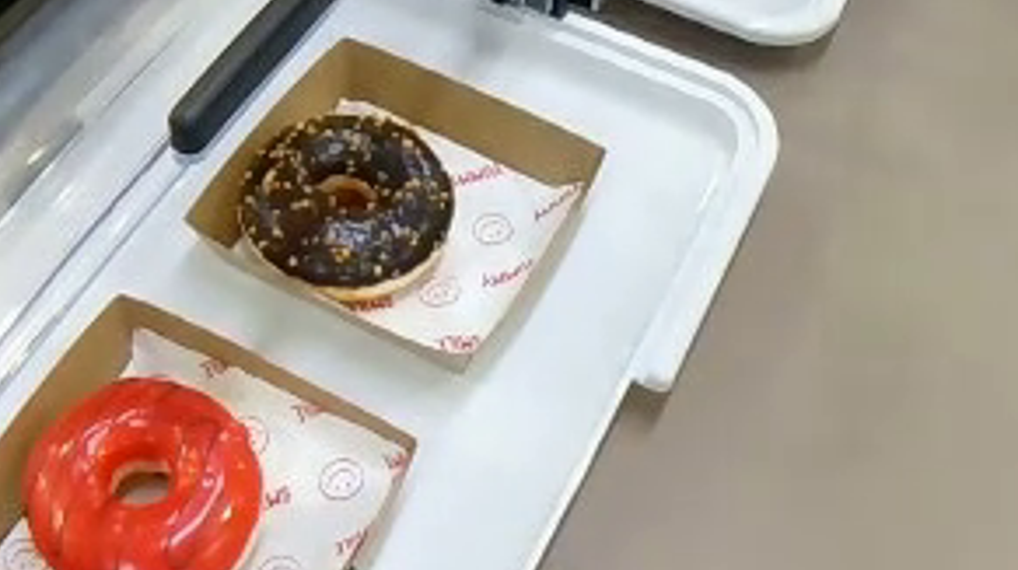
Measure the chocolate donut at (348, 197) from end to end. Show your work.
Physical size ≈ 8.7 cm
Endpoints: (261, 158), (439, 247)
Size in pixels = √((439 − 261)² + (247 − 158)²) = 199 px
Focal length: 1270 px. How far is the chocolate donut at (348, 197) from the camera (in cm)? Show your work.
Depth = focal length × physical size ÷ size in pixels = 1270 × 8.7 ÷ 199 = 55.5 cm
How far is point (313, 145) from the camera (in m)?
0.54
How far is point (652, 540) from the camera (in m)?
0.49
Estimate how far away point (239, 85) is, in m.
0.35
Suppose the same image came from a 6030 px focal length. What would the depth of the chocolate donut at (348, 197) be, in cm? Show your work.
Depth = focal length × physical size ÷ size in pixels = 6030 × 8.7 ÷ 199 = 263.6 cm
